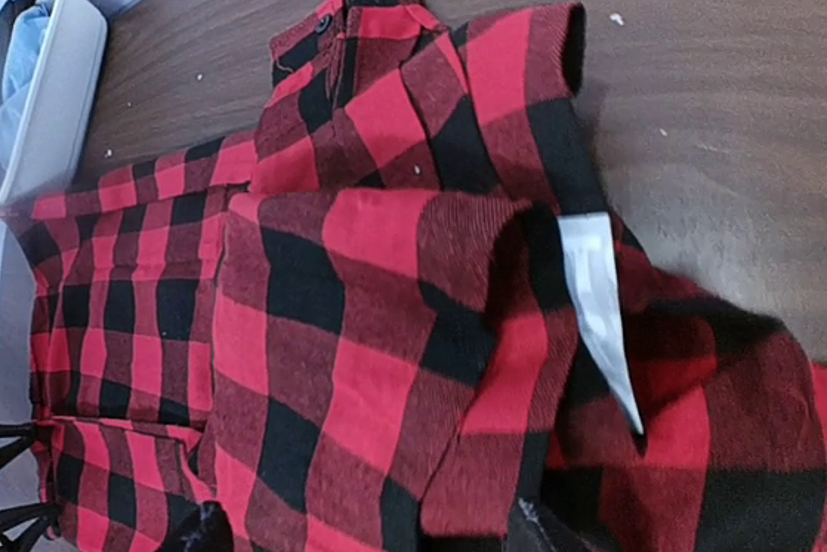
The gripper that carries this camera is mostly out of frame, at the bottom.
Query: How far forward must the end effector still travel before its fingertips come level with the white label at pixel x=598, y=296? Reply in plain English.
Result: The forward distance from the fingertips along the gripper's pointing direction to the white label at pixel x=598, y=296 is 0.051 metres.
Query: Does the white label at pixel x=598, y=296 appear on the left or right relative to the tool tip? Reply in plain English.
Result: Aligning the TCP with the white label at pixel x=598, y=296 requires a shift to the right.
